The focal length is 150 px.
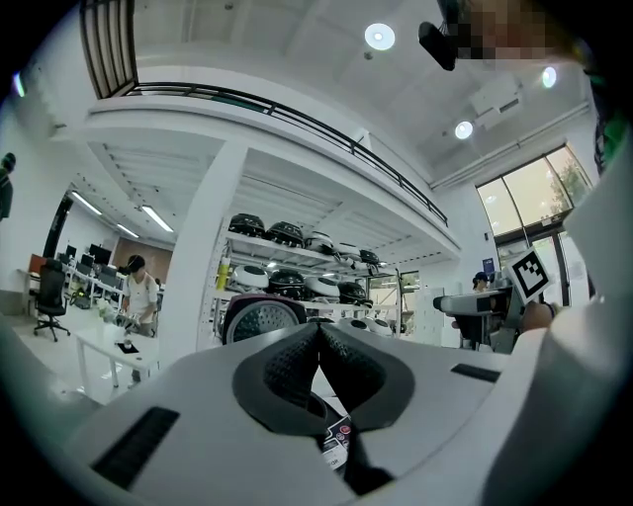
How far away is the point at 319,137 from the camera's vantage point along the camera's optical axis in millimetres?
1387

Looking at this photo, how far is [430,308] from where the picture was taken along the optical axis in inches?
141.39

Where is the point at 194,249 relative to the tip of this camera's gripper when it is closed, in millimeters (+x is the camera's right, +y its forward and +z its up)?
(-765, 677, 76)

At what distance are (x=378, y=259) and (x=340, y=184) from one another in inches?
37.97

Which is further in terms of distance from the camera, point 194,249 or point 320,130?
point 320,130

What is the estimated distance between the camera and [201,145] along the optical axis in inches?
40.68

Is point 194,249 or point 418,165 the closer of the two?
point 194,249

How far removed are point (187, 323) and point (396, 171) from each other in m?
3.795

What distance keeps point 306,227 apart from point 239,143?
2201 mm

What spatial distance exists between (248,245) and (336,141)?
6.924ft

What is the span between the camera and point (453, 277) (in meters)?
3.376

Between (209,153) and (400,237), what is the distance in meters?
3.741

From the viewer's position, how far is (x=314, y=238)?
1381 mm

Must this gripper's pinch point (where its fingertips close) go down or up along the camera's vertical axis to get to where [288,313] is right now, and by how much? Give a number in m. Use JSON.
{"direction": "down", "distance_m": 0.143}

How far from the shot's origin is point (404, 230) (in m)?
2.410

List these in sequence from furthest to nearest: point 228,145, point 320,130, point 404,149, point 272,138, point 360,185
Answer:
point 404,149, point 320,130, point 360,185, point 272,138, point 228,145

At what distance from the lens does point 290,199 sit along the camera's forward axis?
2267 millimetres

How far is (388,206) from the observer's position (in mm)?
1854

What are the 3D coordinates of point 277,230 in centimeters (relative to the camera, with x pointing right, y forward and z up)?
(-30.4, 116.4, 17.8)

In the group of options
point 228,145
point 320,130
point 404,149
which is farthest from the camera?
point 404,149

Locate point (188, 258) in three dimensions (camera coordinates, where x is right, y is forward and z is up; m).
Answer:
(-0.782, 0.760, -0.033)

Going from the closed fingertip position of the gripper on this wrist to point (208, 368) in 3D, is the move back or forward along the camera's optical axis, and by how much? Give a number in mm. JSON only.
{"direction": "back", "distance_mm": 56}

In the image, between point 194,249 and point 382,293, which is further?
point 382,293

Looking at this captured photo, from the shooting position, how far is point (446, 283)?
3.522 metres

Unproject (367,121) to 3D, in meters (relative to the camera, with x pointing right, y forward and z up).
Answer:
(1.193, 2.686, 3.051)

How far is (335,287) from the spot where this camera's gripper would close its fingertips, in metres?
1.301

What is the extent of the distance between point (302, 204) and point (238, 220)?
1.493 m
